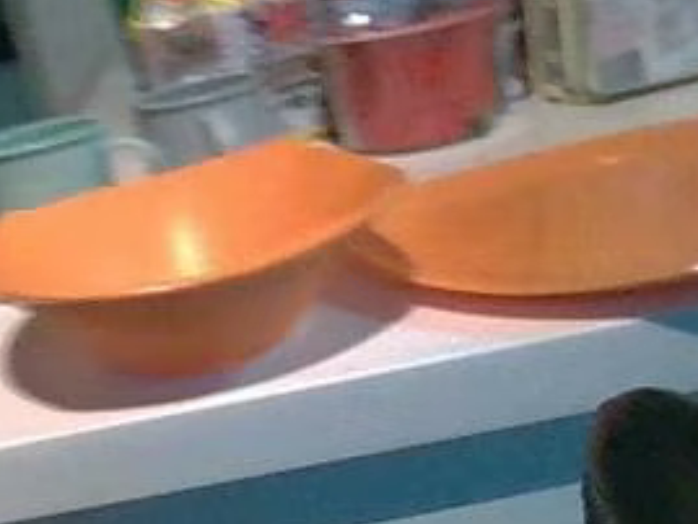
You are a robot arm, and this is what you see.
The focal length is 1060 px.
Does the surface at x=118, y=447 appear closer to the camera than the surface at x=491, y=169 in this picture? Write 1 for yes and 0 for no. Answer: 1
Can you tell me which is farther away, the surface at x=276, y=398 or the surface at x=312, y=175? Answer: the surface at x=312, y=175
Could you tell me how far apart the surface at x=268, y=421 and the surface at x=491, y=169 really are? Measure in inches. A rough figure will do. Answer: 9 inches
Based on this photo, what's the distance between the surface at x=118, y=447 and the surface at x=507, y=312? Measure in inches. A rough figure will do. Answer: 6 inches
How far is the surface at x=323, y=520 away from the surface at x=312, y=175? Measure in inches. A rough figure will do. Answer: 6 inches
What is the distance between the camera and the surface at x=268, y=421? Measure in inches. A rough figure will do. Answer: 16 inches
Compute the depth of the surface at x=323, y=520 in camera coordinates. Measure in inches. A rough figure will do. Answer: 17 inches
